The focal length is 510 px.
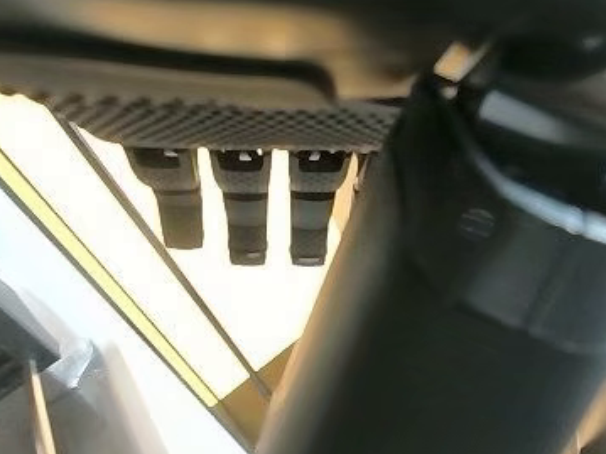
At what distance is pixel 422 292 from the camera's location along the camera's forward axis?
56 mm

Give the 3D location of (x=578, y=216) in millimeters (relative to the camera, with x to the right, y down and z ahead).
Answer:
(30, -1, 56)

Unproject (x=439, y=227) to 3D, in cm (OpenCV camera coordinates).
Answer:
(1.5, 0.0, 5.5)

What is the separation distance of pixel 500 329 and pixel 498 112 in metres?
0.023

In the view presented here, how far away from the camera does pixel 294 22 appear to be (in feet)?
0.165

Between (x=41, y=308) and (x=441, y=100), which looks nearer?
(x=441, y=100)

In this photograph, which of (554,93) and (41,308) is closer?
(554,93)

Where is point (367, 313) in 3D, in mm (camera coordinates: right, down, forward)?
(8, 10, 60)

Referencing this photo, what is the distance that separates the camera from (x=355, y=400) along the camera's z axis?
6.1 centimetres

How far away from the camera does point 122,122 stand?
0.072 metres

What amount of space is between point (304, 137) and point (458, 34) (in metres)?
0.028

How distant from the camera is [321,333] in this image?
0.065 m

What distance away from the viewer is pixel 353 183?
11.2 centimetres

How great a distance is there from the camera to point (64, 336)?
13.36 inches

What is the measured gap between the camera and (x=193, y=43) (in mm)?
53

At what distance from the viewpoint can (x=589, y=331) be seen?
5.7cm

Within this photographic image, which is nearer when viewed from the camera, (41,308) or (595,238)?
(595,238)

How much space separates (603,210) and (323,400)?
40 millimetres

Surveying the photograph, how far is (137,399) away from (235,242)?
0.717 ft
